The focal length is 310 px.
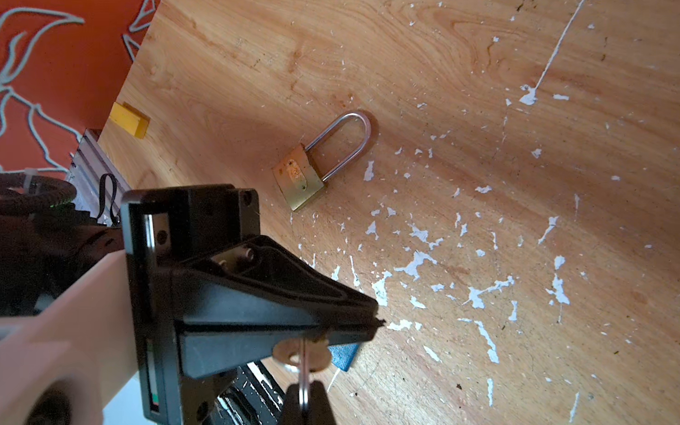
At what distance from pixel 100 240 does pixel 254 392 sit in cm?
25.9

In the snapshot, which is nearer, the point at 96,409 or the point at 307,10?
the point at 96,409

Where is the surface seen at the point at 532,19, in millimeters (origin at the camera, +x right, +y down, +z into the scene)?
(157, -149, 281)

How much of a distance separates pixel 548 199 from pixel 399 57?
0.181m

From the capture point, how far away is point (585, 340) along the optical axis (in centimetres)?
24.0

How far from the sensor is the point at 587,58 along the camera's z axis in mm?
263

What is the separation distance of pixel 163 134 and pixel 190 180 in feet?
0.324

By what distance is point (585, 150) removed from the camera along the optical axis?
256 mm

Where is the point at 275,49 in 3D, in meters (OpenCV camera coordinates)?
(-0.084, -0.191, 0.389)

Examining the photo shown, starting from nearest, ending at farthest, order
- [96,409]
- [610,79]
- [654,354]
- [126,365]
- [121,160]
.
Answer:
[96,409] → [126,365] → [654,354] → [610,79] → [121,160]

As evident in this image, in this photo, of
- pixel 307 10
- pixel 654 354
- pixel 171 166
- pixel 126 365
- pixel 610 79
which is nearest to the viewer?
pixel 126 365

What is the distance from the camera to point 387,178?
0.311m

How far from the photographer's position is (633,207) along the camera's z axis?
0.791 feet

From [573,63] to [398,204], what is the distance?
165mm

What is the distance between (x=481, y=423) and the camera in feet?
0.839

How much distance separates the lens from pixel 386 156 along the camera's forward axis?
31.5 centimetres

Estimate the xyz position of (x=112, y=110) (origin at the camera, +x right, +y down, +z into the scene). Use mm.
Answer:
(-391, -164, 496)

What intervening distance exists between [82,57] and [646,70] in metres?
0.727

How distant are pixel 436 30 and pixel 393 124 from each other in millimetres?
90

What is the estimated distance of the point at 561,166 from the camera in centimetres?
26.0

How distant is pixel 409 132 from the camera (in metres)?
0.309

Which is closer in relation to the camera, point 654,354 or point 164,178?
point 654,354
